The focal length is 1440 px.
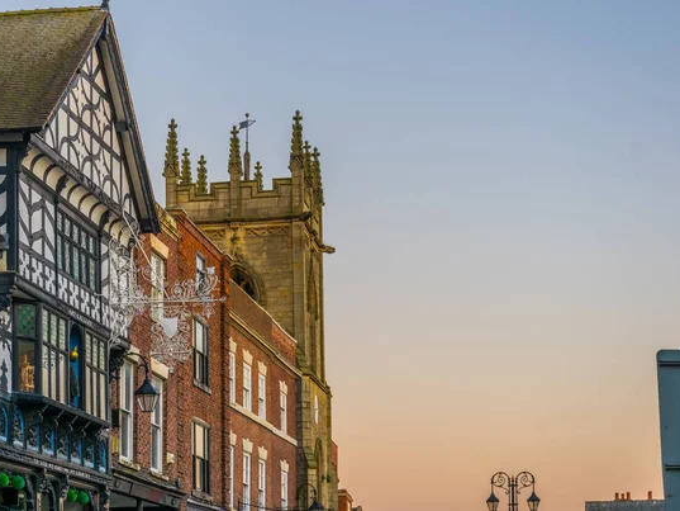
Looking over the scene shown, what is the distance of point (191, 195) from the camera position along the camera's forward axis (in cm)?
6533

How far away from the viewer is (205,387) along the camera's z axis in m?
37.6

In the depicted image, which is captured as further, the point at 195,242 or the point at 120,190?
the point at 195,242

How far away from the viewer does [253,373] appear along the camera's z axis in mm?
44600

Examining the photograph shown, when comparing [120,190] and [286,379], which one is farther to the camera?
[286,379]

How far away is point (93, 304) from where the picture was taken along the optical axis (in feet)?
90.5

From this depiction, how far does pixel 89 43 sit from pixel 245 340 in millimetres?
17469

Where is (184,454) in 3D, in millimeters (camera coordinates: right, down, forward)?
(-3795, 4844, 35165)

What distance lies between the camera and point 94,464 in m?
27.6

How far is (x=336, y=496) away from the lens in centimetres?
6363

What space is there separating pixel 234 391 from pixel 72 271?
15249mm

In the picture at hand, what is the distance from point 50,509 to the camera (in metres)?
25.3

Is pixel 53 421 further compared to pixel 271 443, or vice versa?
pixel 271 443

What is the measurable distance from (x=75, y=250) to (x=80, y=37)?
3999 mm

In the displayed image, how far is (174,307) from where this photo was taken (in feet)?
112

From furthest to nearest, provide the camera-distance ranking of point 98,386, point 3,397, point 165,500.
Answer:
point 165,500, point 98,386, point 3,397

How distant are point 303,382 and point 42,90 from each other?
30599mm

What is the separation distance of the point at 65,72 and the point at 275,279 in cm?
3819

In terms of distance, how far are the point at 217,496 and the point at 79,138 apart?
14.7 meters

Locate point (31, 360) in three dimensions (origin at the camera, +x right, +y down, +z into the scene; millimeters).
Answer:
(-5186, 1764, 24230)

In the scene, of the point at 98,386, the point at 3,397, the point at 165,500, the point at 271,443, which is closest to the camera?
the point at 3,397

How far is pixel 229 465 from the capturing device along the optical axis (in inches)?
1576

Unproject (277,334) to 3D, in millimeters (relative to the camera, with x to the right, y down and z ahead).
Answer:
(-2138, 2705, 49724)
